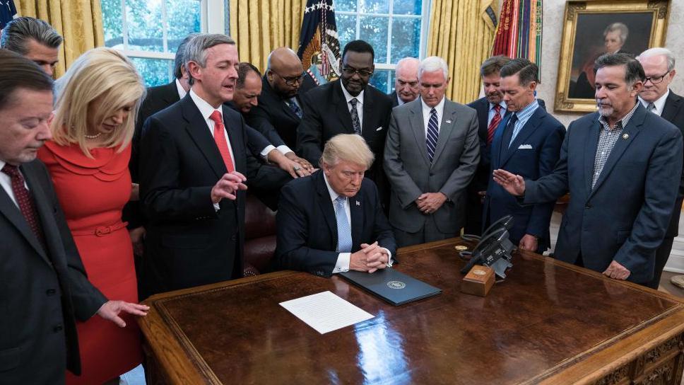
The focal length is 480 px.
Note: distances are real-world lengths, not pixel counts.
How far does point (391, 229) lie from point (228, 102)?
1.52m

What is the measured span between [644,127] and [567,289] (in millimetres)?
988

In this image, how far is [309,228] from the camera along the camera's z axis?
2.51 meters

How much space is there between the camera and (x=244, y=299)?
1951 mm

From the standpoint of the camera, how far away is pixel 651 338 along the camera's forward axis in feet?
5.68

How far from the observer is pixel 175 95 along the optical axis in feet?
9.18

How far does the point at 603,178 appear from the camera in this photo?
2.54m

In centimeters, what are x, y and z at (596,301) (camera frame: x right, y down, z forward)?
(108, 46, 204)

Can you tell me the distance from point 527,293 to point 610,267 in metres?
0.62

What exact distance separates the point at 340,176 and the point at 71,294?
131 centimetres

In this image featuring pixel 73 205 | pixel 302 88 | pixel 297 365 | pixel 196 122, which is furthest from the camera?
pixel 302 88

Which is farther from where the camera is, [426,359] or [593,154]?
[593,154]

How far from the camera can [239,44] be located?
16.9ft

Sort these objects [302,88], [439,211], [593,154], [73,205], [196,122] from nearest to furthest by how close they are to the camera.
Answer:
[73,205] < [196,122] < [593,154] < [439,211] < [302,88]

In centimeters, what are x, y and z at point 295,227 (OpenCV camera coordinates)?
(-24, 18, 247)

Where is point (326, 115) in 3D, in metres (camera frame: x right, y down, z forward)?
(-0.11, -0.52, 3.23)

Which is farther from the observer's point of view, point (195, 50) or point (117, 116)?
point (195, 50)

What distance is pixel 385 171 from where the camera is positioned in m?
3.29

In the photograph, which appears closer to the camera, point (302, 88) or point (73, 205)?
point (73, 205)

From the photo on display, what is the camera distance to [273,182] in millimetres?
2717

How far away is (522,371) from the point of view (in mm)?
1478

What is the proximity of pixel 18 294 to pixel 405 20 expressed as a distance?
19.9 feet

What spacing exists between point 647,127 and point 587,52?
14.5 feet
